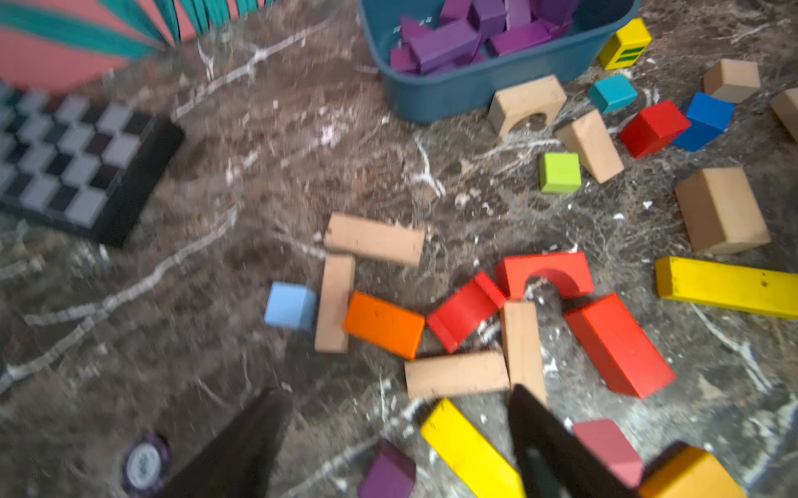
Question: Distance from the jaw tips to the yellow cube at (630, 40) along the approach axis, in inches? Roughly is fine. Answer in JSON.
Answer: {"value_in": 10}

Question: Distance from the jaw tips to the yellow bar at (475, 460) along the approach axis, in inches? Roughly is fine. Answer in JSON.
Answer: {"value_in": 2}

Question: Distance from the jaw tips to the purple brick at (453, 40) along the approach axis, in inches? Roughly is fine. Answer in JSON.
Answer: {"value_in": 10}

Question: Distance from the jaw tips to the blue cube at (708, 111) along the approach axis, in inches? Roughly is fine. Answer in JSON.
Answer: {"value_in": 8}

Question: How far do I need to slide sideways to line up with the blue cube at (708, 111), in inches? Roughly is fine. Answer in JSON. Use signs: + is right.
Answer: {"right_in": 11}

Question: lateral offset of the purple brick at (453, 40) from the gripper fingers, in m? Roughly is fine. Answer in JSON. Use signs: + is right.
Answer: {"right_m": 0.06}

